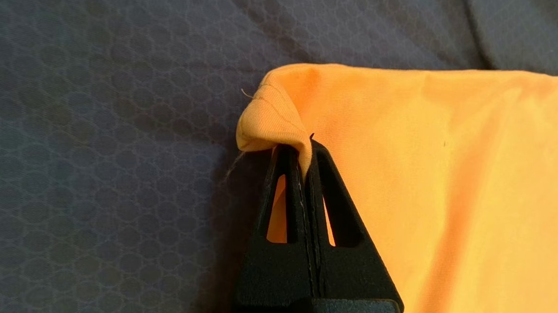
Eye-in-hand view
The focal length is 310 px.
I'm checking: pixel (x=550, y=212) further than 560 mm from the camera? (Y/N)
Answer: N.
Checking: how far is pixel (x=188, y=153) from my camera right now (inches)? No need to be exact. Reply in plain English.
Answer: From the viewpoint of this photo, pixel (x=188, y=153) is 4 in away.
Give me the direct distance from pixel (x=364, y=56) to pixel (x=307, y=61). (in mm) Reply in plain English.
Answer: From pixel (x=364, y=56) to pixel (x=307, y=61) it is 32 mm.
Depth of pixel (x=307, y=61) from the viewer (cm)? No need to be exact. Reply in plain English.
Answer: Looking through the camera, pixel (x=307, y=61) is about 14 cm away.
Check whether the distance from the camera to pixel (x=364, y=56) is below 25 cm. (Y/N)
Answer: Y.
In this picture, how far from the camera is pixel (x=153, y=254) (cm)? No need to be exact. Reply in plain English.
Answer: Pixel (x=153, y=254) sits 11 cm from the camera.
